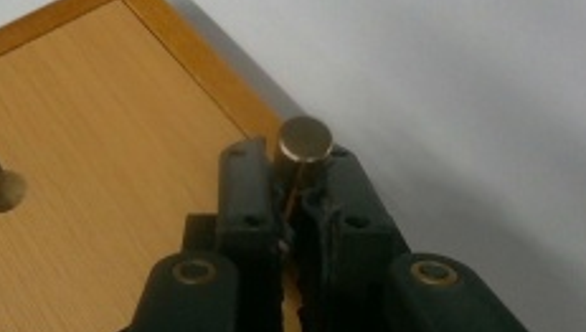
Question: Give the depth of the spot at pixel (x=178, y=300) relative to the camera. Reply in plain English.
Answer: 6.4 cm, roughly.

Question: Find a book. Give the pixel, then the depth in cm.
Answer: I don't see any book in this image.

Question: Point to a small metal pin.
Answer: (x=305, y=138)

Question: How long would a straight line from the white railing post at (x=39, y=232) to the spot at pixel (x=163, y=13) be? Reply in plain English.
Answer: I'd need a view that shows the white railing post, and this one doesn't.

